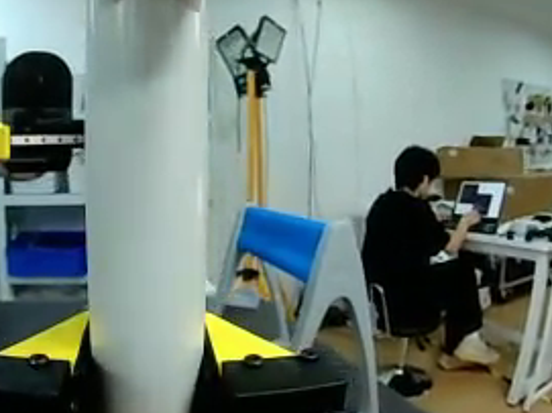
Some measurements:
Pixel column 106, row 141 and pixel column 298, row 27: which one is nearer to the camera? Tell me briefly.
Closer: pixel column 106, row 141
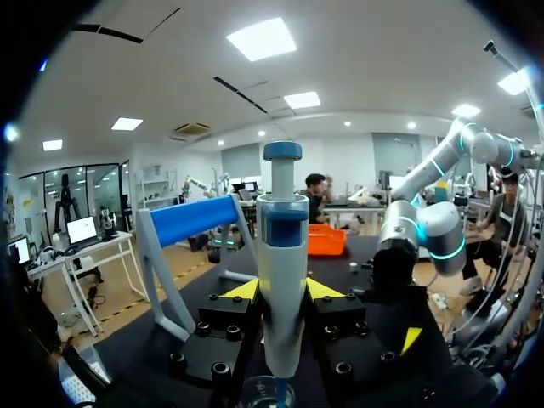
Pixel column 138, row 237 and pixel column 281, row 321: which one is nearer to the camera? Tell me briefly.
Closer: pixel column 281, row 321
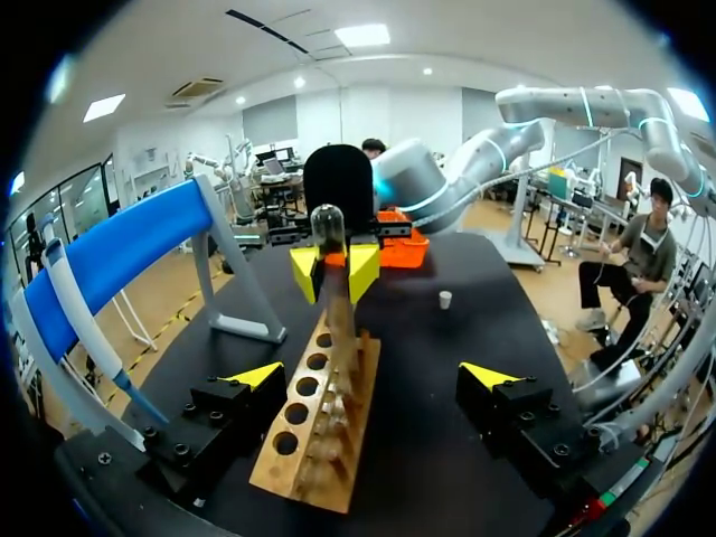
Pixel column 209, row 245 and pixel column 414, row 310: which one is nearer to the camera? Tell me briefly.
Closer: pixel column 414, row 310
